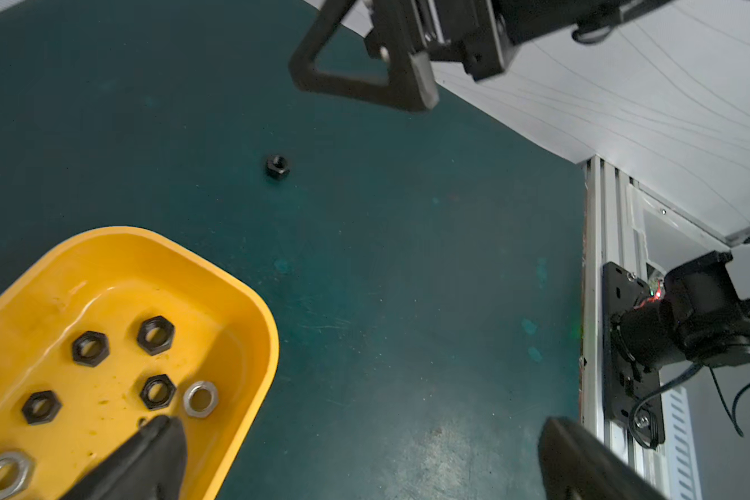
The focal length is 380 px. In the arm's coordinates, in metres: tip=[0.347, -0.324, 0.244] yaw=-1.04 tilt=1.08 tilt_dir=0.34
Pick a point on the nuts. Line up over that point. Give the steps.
Nuts: pixel (156, 334)
Going straight down, the gripper lands at: (260, 471)
Gap right in the picture ≈ -0.092 m
Gap up in the picture ≈ 0.085 m
Picture right, in the arm's axes = (cos(yaw), sin(yaw)) = (cos(-1.04), sin(-1.04)) = (0.506, -0.862)
Picture up, in the arm's axes = (-sin(yaw), cos(yaw)) = (0.862, 0.506)
Move = gap right * picture right + gap up * picture up = -0.092 * (0.506, -0.862) + 0.085 * (0.862, 0.506) = (0.027, 0.122) m
Target = tip + move = (0.347, -0.324) + (0.027, 0.122) = (0.374, -0.202) m
Length of the move = sqrt(0.027^2 + 0.122^2) = 0.125 m
Lined up before moving (within 0.02 m)? 0.125 >= 0.02, so no
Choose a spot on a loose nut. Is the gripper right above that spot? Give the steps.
Loose nut: pixel (277, 167)
Going straight down, the gripper lands at: (260, 471)
Gap right in the picture ≈ -0.019 m, after correcting for the viewing angle (in raw pixels, the point is right of the landing spot)
Gap up in the picture ≈ 0.259 m
Picture right, in the arm's axes = (cos(yaw), sin(yaw)) = (cos(-1.04), sin(-1.04)) = (0.506, -0.862)
Picture up, in the arm's axes = (-sin(yaw), cos(yaw)) = (0.862, 0.506)
Move = gap right * picture right + gap up * picture up = -0.019 * (0.506, -0.862) + 0.259 * (0.862, 0.506) = (0.214, 0.147) m
Target = tip + move = (0.347, -0.324) + (0.214, 0.147) = (0.561, -0.177) m
Length of the move = sqrt(0.214^2 + 0.147^2) = 0.260 m
Lined up (within 0.02 m)? 0.260 >= 0.02, so no
